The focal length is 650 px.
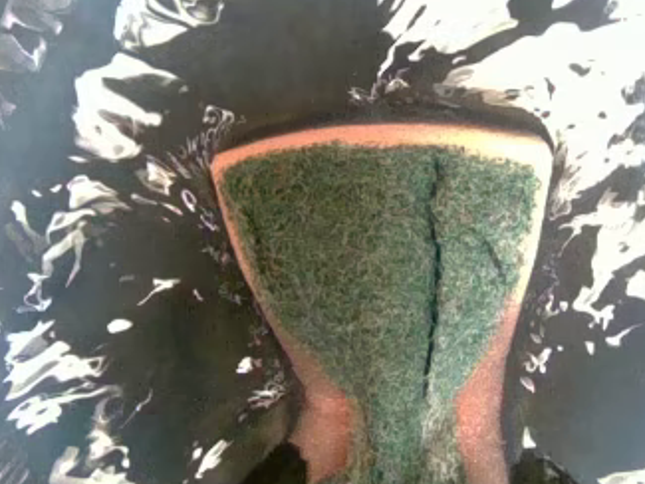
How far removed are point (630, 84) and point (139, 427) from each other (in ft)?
0.358

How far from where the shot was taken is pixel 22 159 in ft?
0.401

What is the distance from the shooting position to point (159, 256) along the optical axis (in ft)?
0.397

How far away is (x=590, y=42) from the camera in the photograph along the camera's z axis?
0.107 metres

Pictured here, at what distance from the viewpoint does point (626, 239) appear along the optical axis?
4.33 inches

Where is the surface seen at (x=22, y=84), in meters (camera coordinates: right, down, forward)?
(-0.052, -0.028, 0.121)

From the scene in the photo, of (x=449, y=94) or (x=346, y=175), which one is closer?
(x=346, y=175)

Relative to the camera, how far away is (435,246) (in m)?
0.083

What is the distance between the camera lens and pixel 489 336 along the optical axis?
8.4 centimetres

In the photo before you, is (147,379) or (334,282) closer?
(334,282)

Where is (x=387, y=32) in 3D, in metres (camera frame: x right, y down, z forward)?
(0.011, -0.036, 0.111)

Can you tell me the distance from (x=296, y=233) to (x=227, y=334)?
0.134 feet

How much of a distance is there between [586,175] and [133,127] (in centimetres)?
8.0

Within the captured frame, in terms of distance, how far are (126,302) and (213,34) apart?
5.0 centimetres

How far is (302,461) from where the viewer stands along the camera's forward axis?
0.092m

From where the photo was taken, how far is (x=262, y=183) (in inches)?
3.52

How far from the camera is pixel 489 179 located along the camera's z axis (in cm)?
8.3

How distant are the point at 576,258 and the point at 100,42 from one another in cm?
9.2

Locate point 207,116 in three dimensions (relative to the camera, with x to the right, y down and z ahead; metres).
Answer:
(-0.020, -0.022, 0.116)
